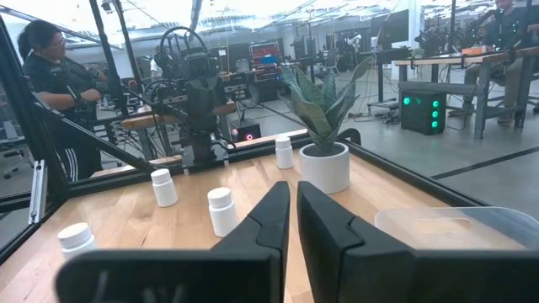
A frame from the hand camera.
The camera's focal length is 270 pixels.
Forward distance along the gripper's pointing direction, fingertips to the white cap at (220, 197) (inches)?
10.4
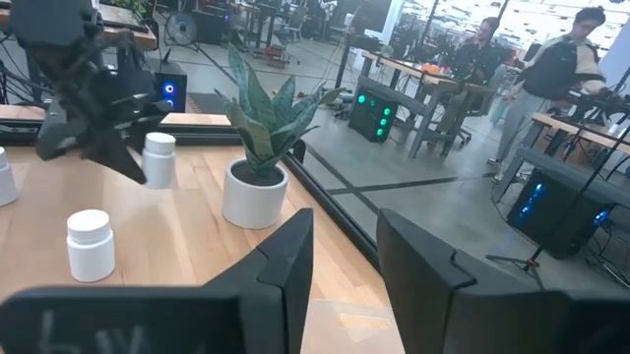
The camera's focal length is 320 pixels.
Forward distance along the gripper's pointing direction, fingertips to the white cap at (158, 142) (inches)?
12.3
